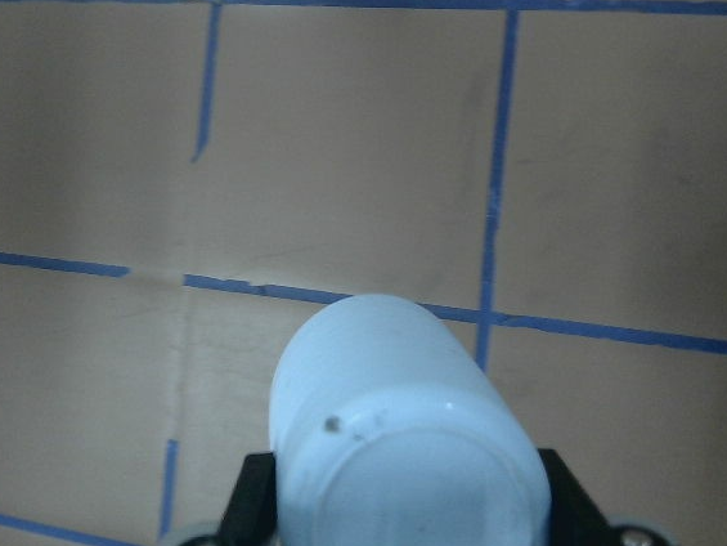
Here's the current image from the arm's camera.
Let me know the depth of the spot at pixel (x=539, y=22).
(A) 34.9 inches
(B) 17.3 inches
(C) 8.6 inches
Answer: B
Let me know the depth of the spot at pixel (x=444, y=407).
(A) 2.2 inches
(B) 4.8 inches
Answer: B
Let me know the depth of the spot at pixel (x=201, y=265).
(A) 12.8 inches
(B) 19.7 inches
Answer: B
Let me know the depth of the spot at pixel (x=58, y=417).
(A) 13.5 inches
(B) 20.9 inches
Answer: B
